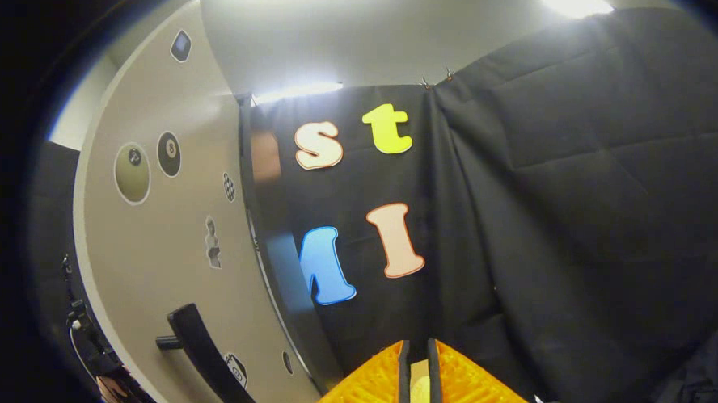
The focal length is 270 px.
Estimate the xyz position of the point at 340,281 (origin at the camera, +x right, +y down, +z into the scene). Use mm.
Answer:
(-24, 106, 293)

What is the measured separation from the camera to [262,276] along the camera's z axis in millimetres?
128

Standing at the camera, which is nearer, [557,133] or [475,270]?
[557,133]

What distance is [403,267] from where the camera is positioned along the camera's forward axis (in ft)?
1.019

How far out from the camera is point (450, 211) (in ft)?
1.060

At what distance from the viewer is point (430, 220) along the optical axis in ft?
1.084

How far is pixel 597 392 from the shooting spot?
120 mm

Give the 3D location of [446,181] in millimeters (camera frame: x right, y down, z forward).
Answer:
(118, -33, 337)

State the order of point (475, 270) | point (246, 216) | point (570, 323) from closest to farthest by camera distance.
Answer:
point (246, 216)
point (570, 323)
point (475, 270)

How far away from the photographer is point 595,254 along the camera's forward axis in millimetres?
174

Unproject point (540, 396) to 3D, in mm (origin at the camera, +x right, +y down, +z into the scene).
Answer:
(235, 304, 188)

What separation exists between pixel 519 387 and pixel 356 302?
0.901 feet

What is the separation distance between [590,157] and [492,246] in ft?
0.565

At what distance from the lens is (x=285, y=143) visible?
1.071 feet

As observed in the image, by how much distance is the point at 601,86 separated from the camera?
0.519 feet

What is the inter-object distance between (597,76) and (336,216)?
1.211 feet

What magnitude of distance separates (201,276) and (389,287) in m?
0.264

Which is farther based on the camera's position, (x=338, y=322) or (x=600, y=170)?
(x=338, y=322)

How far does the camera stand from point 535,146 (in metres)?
0.235

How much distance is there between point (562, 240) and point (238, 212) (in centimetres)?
29.1

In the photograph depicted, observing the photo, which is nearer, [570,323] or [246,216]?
[246,216]

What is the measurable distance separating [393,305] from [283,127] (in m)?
0.303

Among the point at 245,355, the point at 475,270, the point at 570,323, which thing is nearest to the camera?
the point at 245,355
